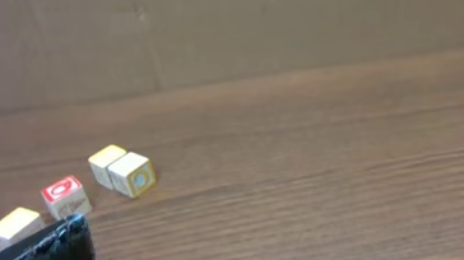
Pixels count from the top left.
breadth of the pale block at 133,175 = 4.2cm
the pale block at 133,175 depth estimate = 40.3cm
